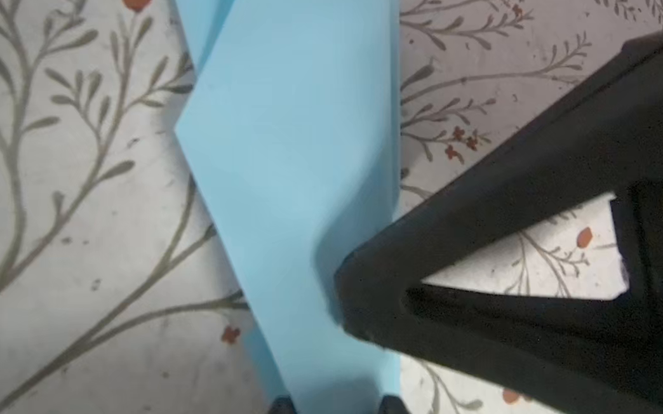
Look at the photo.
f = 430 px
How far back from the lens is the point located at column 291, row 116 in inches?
4.0 in
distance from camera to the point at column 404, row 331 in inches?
3.5 in
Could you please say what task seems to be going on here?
The gripper seems to be handling or reaching for a light blue piece of what looks like folded paper on a patterned surface.
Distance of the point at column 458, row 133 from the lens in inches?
4.9 in
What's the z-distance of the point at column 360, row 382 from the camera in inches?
4.1 in
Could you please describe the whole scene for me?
A light blue, paper-like item with angled edges lies on a pale surface patterned with branches, leaves and small reddish-orange flowers. A dark gripper finger with a triangular opening reaches in from the right and overlaps the item. The image is a little blurry.
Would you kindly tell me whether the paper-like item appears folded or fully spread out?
It appears folded.
